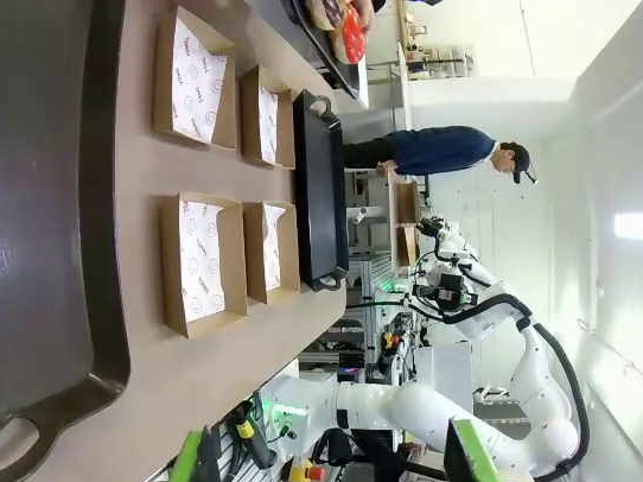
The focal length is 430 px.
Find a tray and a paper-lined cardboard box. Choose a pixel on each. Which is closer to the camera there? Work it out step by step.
Tray: at (318, 137), depth ≈ 87.5 cm
Paper-lined cardboard box: at (286, 279), depth ≈ 71.9 cm
Comparison: 71.9 < 87.5
Closer to the camera: paper-lined cardboard box
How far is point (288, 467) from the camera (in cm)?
109.0
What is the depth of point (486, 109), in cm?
390.4
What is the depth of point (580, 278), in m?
3.693
